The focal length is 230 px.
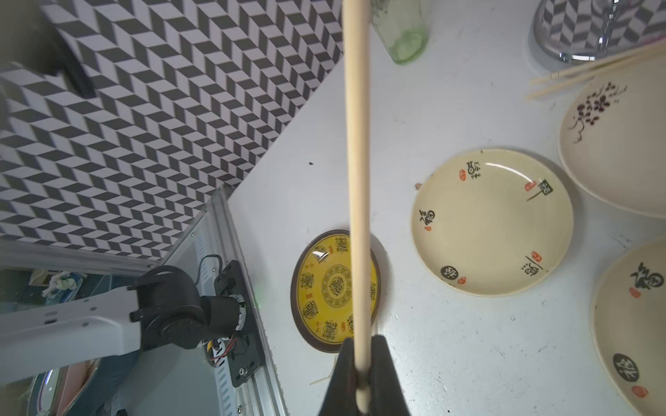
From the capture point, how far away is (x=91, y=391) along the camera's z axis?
20.00 inches

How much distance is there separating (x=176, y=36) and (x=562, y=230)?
564 millimetres

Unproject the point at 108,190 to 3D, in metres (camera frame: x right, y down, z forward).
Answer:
(-0.474, -0.049, 0.456)

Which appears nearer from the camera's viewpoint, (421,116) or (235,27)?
(421,116)

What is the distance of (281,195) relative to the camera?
1.460 feet

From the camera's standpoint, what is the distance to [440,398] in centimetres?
23.8

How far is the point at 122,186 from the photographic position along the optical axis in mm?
465

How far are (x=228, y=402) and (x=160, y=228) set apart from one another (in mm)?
412

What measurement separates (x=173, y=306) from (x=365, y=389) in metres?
0.32

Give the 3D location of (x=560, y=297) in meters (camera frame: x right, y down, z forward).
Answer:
(0.196, 0.070, 0.216)

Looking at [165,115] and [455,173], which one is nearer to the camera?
[455,173]

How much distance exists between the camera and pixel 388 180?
34.0 cm

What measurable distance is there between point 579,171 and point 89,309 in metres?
0.53

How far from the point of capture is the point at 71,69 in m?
0.34

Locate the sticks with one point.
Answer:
(356, 180)

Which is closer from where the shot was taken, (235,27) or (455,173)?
(455,173)

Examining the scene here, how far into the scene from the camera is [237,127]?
495 mm

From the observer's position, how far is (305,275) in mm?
354
